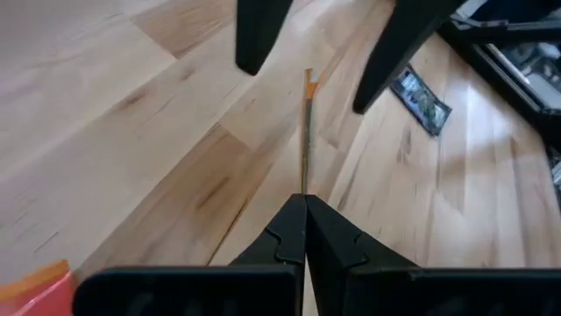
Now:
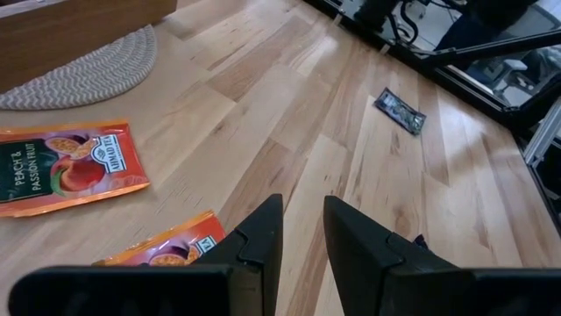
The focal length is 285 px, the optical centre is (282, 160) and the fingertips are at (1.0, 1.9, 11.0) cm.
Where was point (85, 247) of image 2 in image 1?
out of view
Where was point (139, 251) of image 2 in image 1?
out of view
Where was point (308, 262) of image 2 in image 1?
out of view
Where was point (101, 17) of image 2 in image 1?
out of view
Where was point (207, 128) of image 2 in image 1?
[112, 96]
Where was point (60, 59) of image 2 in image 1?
out of view
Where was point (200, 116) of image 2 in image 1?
[103, 74]
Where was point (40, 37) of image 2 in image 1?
out of view
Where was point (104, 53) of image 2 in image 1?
out of view
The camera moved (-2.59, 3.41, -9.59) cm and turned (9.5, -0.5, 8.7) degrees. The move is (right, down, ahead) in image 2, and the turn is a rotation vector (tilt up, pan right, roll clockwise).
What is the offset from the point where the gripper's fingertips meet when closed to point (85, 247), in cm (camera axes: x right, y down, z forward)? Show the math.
Same point in image 1: out of view, so can't triangulate
Estimated depth: about 15.6 cm
Right of the camera = (x - centre x) * depth / focal length = (85 - 282) * 15.6 / 285 = -10.8 cm
Down from the camera = (y - centre y) * depth / focal length = (247 - 160) * 15.6 / 285 = 4.8 cm
Offset = (right, down, depth) - fingertips = (-10.8, 4.8, 15.6) - (1.0, 1.9, 11.0) = (-11.8, 2.9, 4.6) cm
Between the fingers? no
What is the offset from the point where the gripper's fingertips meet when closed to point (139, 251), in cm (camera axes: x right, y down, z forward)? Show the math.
Same point in image 1: out of view, so can't triangulate
Estimated depth: about 16.5 cm
Right of the camera = (x - centre x) * depth / focal length = (139 - 282) * 16.5 / 285 = -8.3 cm
Down from the camera = (y - centre y) * depth / focal length = (251 - 160) * 16.5 / 285 = 5.3 cm
Offset = (right, down, depth) - fingertips = (-8.3, 5.3, 16.5) - (1.0, 1.9, 11.0) = (-9.3, 3.4, 5.5) cm
Between the fingers? no
